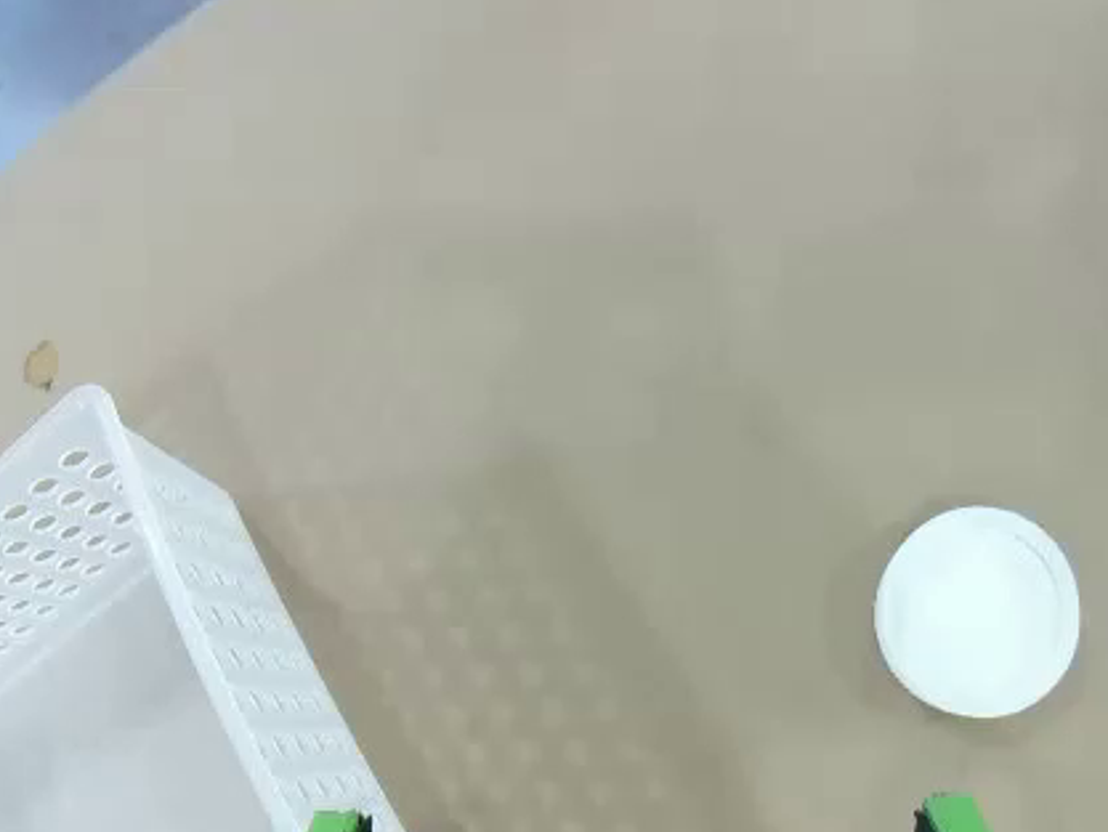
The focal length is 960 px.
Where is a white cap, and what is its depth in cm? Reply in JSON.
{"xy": [973, 610], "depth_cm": 24.3}
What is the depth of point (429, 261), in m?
0.278
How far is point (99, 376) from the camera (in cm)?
28.6
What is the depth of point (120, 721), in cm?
27.2
